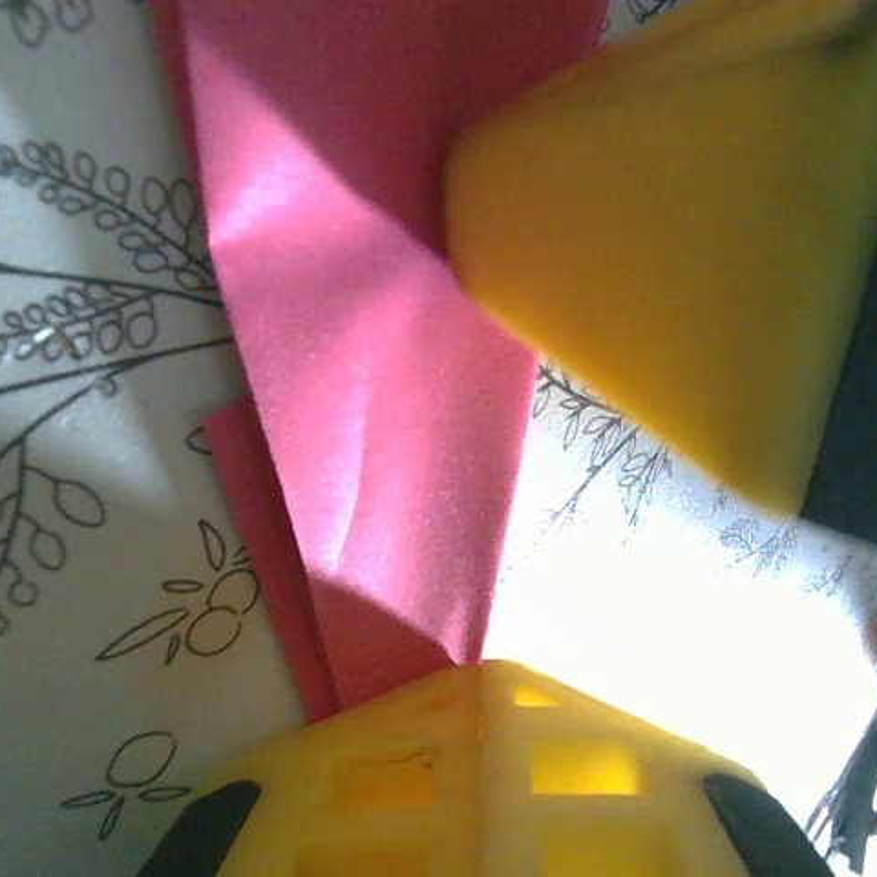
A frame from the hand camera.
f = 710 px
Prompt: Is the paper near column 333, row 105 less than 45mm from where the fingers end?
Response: No

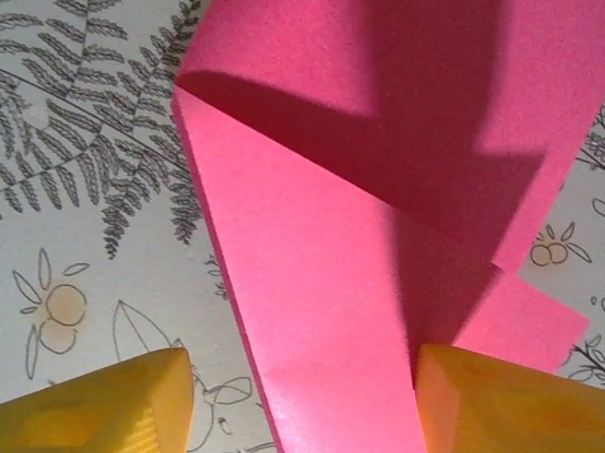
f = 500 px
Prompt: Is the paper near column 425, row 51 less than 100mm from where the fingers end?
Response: Yes

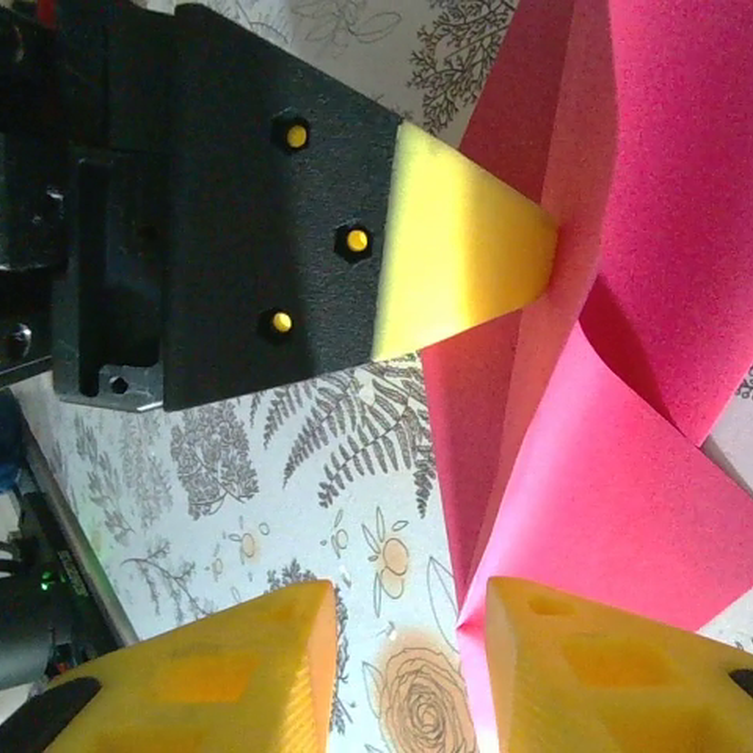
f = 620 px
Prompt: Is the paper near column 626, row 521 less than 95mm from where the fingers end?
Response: Yes

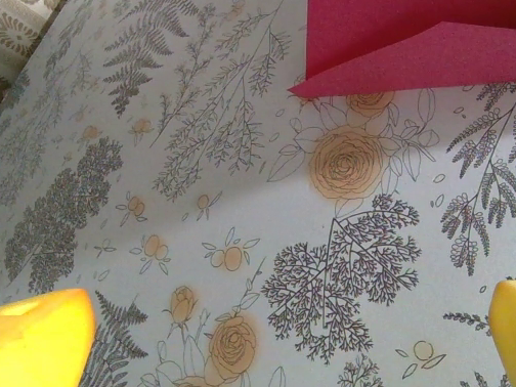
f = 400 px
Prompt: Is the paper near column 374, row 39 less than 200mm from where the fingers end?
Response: Yes

